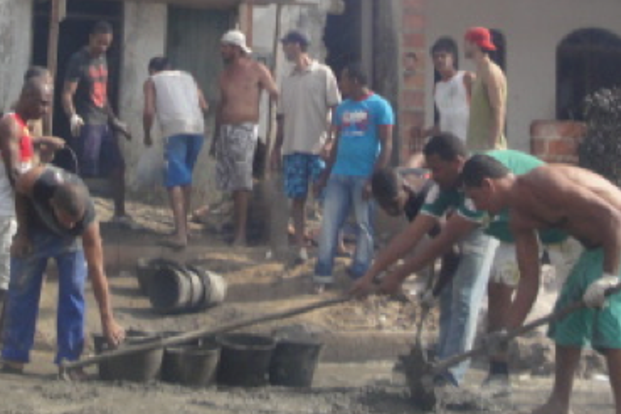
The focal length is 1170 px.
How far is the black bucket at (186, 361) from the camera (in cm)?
625.4
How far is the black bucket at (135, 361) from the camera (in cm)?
622.3
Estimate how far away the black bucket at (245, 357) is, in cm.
639.8
